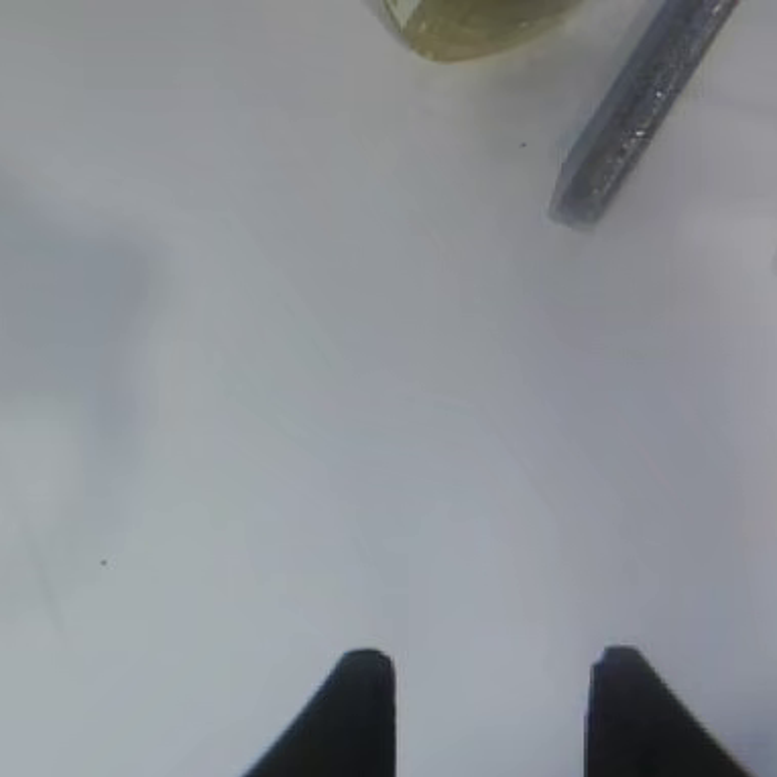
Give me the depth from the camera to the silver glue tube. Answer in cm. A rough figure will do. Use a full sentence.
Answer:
The z-distance from the camera to the silver glue tube is 31 cm.
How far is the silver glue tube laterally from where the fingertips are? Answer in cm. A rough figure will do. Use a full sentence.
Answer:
The side-to-side move that centers the gripper on the silver glue tube is 5 cm right.
